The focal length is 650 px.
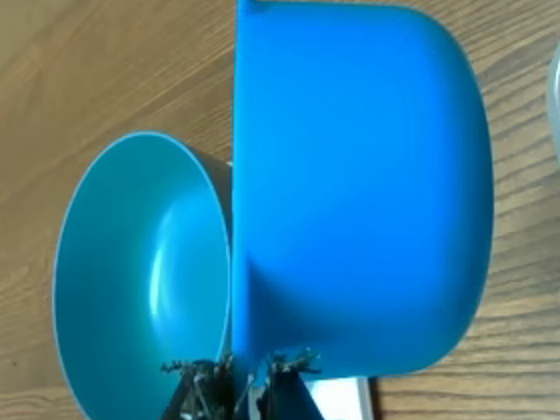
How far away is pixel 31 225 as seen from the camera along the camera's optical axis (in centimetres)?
65.1

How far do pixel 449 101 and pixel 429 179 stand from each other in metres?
0.014

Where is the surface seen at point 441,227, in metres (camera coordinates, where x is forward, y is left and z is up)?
(0.101, -0.025, -0.002)

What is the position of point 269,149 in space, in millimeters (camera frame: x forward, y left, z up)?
(97, 2, 9)

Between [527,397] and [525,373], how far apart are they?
0.034ft

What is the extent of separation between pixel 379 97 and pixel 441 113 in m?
0.010

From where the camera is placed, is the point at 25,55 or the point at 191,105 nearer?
the point at 191,105

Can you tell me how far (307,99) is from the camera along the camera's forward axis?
0.100 meters

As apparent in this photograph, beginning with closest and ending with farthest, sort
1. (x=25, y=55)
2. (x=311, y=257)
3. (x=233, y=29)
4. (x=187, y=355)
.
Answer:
1. (x=311, y=257)
2. (x=187, y=355)
3. (x=233, y=29)
4. (x=25, y=55)

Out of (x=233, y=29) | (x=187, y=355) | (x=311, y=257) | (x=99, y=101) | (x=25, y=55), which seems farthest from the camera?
(x=25, y=55)

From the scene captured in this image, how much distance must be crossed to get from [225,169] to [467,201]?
0.793ft

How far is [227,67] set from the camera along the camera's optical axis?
1.536 ft

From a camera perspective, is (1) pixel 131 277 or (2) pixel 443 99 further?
(1) pixel 131 277

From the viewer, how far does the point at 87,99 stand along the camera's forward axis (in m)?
0.602

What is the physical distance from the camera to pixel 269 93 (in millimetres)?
100

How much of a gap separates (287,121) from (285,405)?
4.2 centimetres

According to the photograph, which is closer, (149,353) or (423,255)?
(423,255)

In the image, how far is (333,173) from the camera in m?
0.098

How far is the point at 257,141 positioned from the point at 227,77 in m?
0.382

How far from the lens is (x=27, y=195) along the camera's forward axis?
666 mm

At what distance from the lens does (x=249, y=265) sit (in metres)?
0.095

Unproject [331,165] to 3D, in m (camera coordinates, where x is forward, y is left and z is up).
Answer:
(0.098, -0.008, 0.007)

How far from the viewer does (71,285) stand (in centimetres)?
41.1
